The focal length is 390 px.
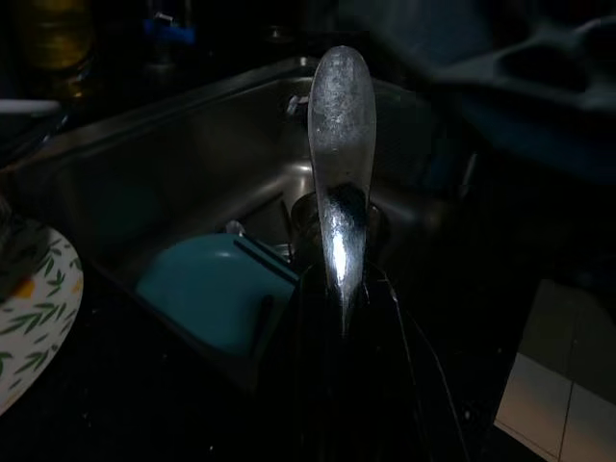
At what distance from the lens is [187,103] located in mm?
497

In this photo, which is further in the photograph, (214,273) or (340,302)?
(214,273)

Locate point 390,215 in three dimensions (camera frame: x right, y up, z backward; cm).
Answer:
(12.8, 2.4, -64.3)

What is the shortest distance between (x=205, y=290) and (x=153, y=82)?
276 mm

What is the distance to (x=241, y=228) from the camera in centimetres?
59.3

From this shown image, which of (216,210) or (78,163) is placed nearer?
(78,163)

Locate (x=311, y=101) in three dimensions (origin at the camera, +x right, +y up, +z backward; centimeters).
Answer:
(0.0, 3.6, -10.9)

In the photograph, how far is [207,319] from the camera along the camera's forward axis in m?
0.47

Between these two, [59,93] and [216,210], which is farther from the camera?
[216,210]

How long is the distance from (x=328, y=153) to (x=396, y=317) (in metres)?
0.05

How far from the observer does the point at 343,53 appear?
0.372 feet

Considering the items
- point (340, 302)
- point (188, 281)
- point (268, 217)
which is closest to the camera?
point (340, 302)

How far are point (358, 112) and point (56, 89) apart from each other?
1.502 feet

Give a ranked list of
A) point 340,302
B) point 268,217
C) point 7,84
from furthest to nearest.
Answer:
point 268,217, point 7,84, point 340,302

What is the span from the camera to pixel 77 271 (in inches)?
9.47

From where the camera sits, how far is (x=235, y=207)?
2.051 feet

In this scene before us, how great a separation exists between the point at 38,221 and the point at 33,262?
3.9cm

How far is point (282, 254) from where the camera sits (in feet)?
1.90

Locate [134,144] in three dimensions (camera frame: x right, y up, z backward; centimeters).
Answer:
(-20.5, 9.8, -44.4)

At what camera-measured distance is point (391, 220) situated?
2.064ft

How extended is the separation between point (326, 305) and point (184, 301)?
0.43 m

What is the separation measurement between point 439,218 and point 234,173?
328mm

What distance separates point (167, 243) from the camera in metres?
0.54
